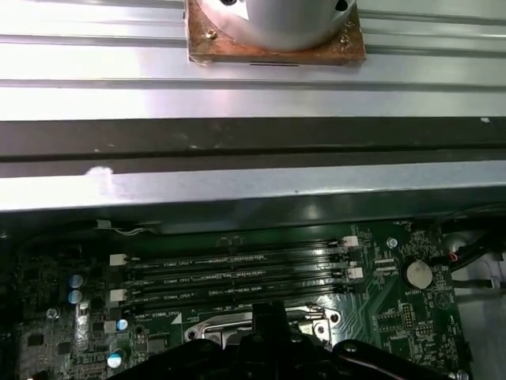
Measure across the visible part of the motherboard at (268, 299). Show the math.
Real size ~ 29.0 cm
Edge pixels: (22, 304), (454, 296)
Size in the image = sqrt((454 - 22)**2 + (304 - 296)**2) = 432 px
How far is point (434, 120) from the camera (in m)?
0.077
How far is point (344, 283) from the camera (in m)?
0.209
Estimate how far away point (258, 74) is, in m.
0.272
